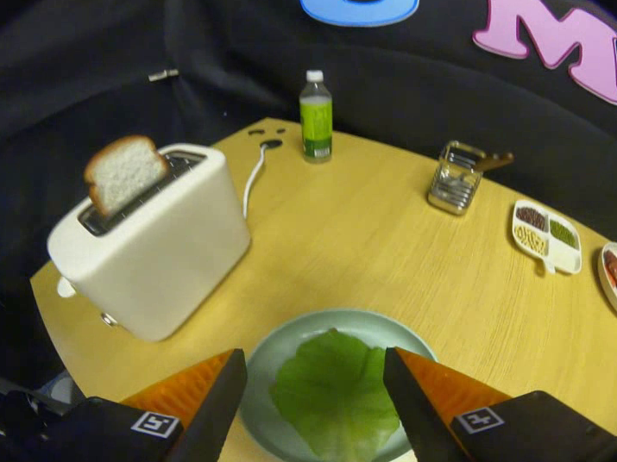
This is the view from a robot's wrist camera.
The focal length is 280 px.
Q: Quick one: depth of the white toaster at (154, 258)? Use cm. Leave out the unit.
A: 23.9
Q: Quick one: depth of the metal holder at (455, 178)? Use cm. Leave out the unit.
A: 42.9
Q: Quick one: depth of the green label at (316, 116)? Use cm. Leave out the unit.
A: 49.9
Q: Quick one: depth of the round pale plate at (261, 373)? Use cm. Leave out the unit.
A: 24.4
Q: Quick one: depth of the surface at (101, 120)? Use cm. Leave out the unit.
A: 68.7
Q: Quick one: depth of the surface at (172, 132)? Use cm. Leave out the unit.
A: 91.0
